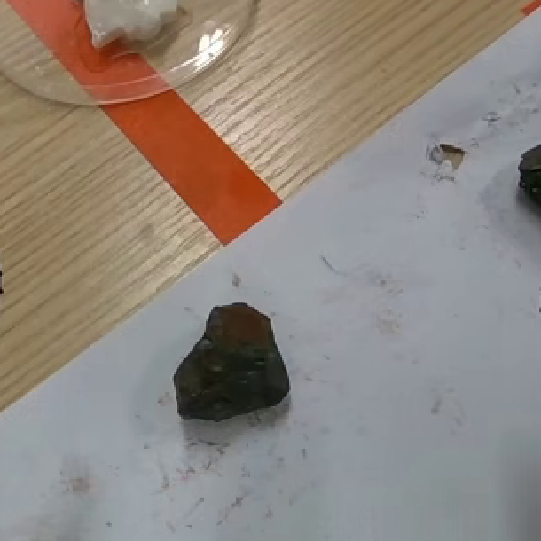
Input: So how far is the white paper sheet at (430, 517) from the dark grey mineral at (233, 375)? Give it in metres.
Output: Estimated: 0.053 metres.
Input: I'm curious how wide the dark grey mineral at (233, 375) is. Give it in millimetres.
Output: Somewhere near 23 millimetres.
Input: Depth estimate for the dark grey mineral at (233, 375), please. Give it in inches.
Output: 5.8 inches or so.
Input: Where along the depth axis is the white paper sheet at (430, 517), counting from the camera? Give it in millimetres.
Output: Around 149 millimetres.
